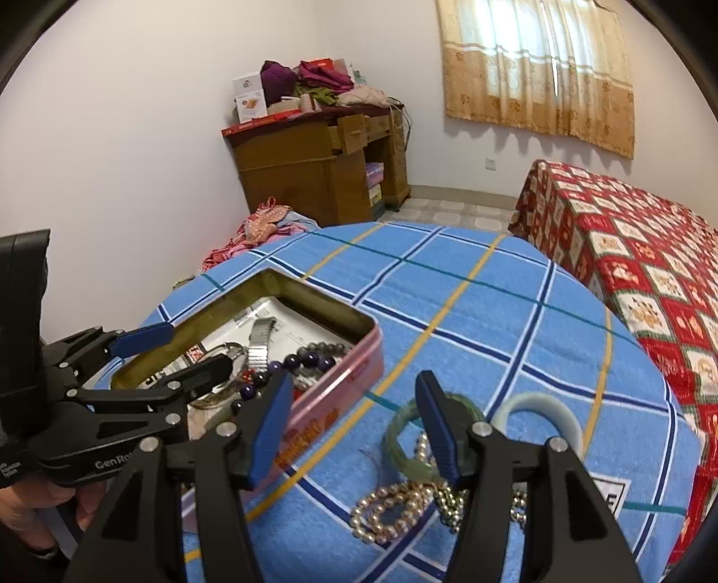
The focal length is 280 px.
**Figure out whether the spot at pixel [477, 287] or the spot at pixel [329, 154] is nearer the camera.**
The spot at pixel [477, 287].

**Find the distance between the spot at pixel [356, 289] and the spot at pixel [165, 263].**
Roughly 44.0 inches.

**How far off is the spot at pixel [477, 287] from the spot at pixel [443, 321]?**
Roughly 2.3 inches.

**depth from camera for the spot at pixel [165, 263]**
Roughly 39.9 inches.

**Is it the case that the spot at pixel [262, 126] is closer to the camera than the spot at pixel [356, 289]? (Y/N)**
N.

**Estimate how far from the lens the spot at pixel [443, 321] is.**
Roughly 9.0 inches.

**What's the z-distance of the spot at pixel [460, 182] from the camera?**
Roughly 74.2 inches.

